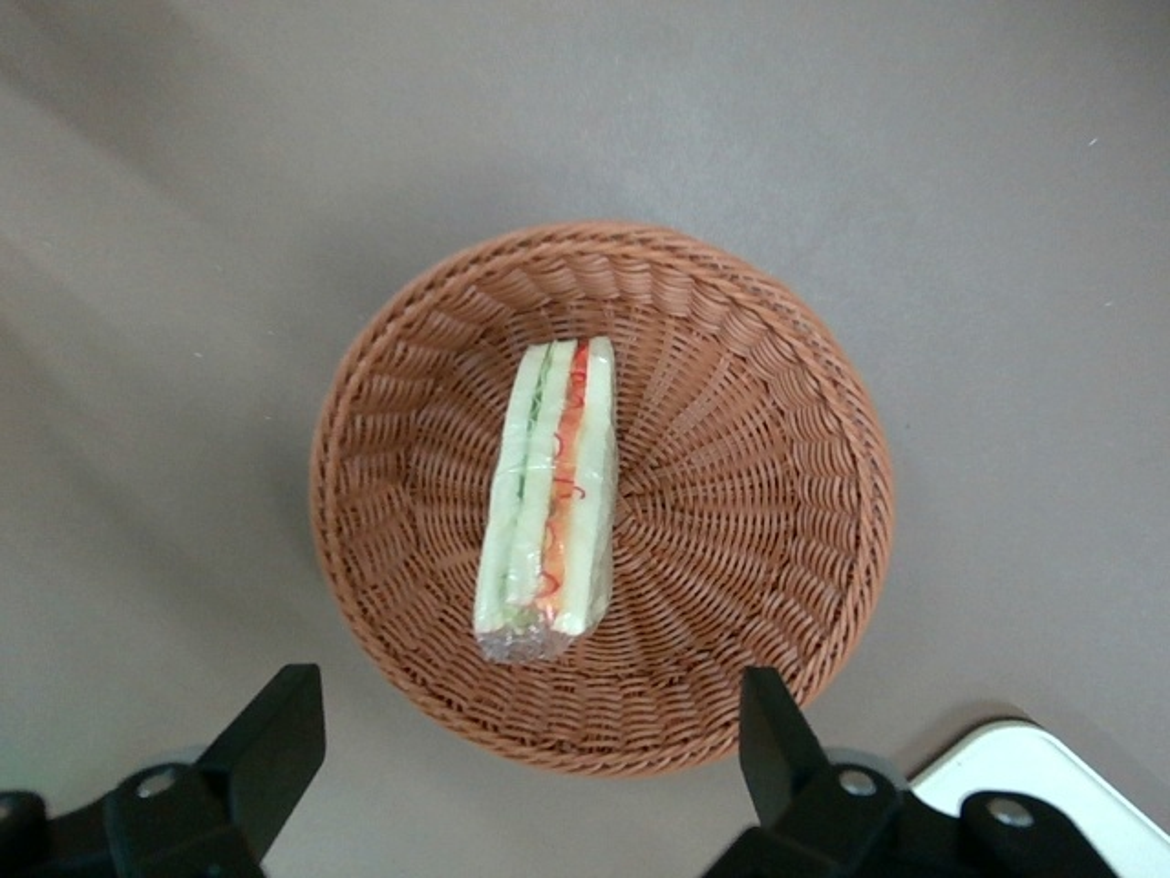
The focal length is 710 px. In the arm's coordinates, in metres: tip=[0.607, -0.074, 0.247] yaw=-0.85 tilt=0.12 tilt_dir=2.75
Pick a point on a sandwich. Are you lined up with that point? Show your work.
Sandwich: pixel (549, 496)
Where the gripper would land: (596, 493)
Gap right in the picture ≈ -0.021 m
Gap up in the picture ≈ -0.001 m
Picture right, in the arm's axes = (cos(yaw), sin(yaw)) = (cos(-0.85), sin(-0.85)) = (0.660, -0.751)
Picture up, in the arm's axes = (-sin(yaw), cos(yaw)) = (0.751, 0.660)
Move = gap right × picture right + gap up × picture up = -0.021 × (0.660, -0.751) + (-0.001) × (0.751, 0.660) = (-0.015, 0.015) m
Target = tip + move = (0.607, -0.074) + (-0.015, 0.015) = (0.592, -0.059) m
Length of the move = √((-0.015)² + 0.015²) = 0.021 m
Lined up (within 0.02 m)? 0.021 ≥ 0.02, so no
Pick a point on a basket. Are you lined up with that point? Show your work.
Basket: pixel (766, 549)
Where the gripper would land: (596, 493)
Gap right in the picture ≈ 0.086 m
Gap up in the picture ≈ -0.052 m
Picture right, in the arm's axes = (cos(yaw), sin(yaw)) = (cos(-0.85), sin(-0.85)) = (0.660, -0.751)
Picture up, in the arm's axes = (-sin(yaw), cos(yaw)) = (0.751, 0.660)
Move = gap right × picture right + gap up × picture up = 0.086 × (0.660, -0.751) + (-0.052) × (0.751, 0.660) = (0.018, -0.099) m
Target = tip + move = (0.607, -0.074) + (0.018, -0.099) = (0.625, -0.173) m
Length of the move = √(0.018² + (-0.099)²) = 0.101 m
Lined up (within 0.02 m)? 0.101 ≥ 0.02, so no
